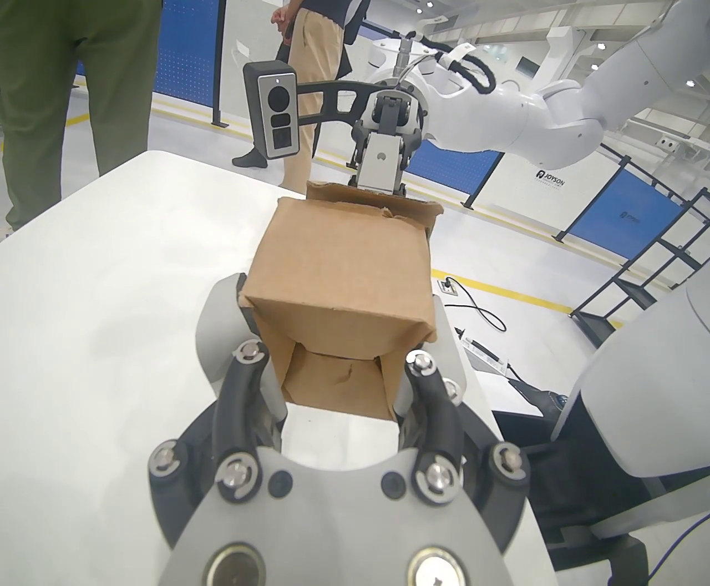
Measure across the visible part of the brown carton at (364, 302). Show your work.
Actual span ≈ 7.5 cm
Edges: (246, 280), (434, 316)
Span in the image = sqrt((434 - 246)^2 + (316 - 280)^2) = 191 px
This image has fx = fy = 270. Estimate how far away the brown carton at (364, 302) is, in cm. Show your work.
Depth = focal length * actual span / span in the image = 270 * 7.5 / 191 = 10.6 cm
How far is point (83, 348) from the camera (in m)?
0.220
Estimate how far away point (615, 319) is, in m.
2.191
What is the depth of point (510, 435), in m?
0.630
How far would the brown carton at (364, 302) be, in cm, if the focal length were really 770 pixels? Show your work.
Depth = focal length * actual span / span in the image = 770 * 7.5 / 191 = 30.2 cm
